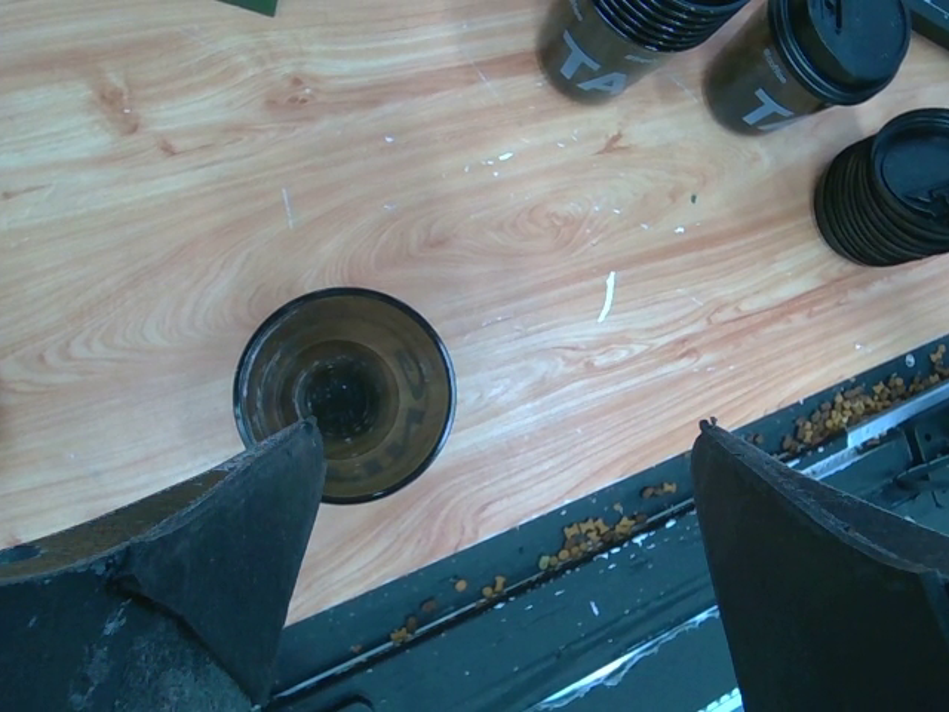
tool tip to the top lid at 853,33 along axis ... 282 millimetres
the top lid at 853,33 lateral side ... Right
